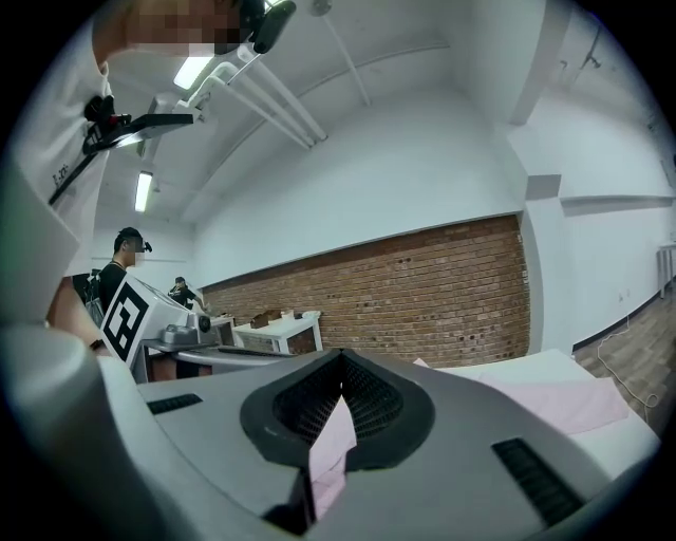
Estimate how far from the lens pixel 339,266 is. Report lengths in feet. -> 5.4 ft
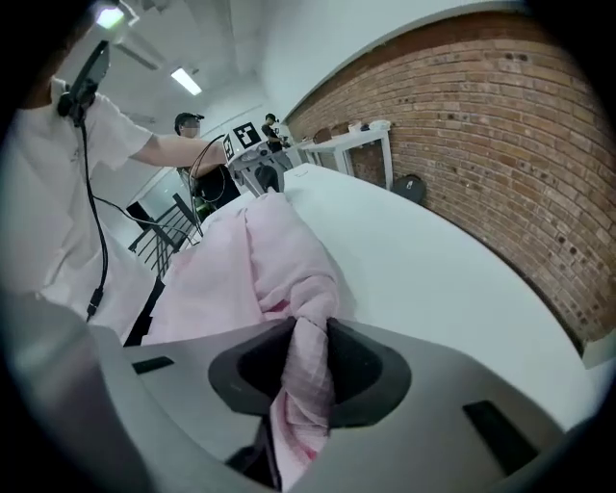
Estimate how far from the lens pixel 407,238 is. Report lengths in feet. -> 0.5 ft
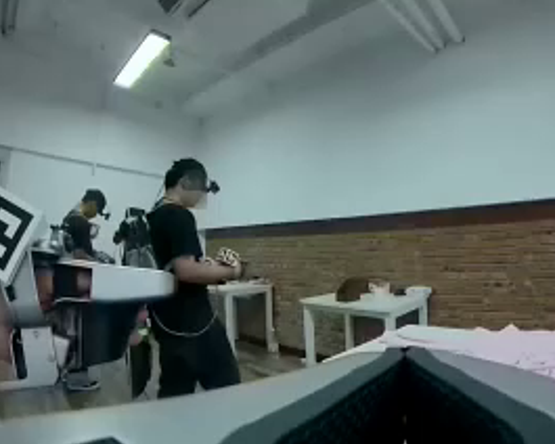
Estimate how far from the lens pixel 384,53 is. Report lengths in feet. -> 8.3 ft
